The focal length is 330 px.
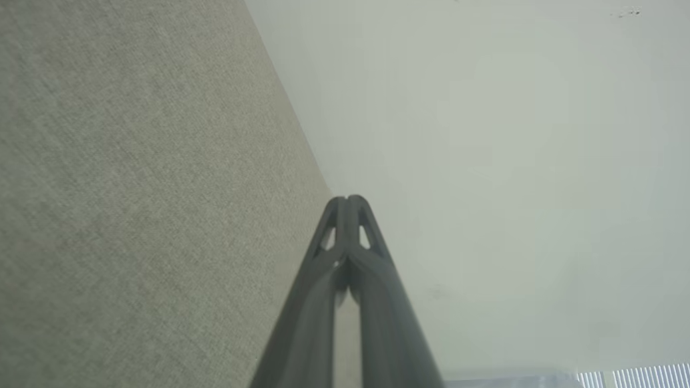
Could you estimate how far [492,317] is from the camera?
943 millimetres

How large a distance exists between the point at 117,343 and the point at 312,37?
1.707ft

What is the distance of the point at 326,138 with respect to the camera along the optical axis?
660mm

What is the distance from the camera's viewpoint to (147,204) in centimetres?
18.2

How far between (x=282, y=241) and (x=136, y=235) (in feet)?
0.476

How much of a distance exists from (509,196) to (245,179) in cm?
60.9

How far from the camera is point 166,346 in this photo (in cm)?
17.9

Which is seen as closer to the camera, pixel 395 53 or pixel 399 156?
pixel 395 53

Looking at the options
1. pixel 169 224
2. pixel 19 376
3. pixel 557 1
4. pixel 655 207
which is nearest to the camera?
pixel 19 376

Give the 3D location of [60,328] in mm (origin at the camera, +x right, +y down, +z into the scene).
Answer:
(-116, 55, 136)

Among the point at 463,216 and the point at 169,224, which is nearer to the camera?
the point at 169,224

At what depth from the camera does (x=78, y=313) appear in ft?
0.469

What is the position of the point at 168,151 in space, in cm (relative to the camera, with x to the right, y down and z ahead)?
(-10.6, -2.6, 20.1)

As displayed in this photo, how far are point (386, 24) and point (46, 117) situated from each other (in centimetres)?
49.7

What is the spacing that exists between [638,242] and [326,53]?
82.6 cm

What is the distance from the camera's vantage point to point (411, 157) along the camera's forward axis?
66.7cm

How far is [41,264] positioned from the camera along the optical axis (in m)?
0.133

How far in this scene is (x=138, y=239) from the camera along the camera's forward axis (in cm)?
17.3

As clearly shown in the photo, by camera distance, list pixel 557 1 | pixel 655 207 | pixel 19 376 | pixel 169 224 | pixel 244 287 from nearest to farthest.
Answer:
1. pixel 19 376
2. pixel 169 224
3. pixel 244 287
4. pixel 557 1
5. pixel 655 207

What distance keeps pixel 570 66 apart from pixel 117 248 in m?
0.661

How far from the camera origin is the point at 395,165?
68.0 cm

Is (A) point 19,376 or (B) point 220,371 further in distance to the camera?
(B) point 220,371

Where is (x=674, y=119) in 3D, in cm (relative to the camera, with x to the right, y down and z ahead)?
(60.8, -13.7, 54.9)
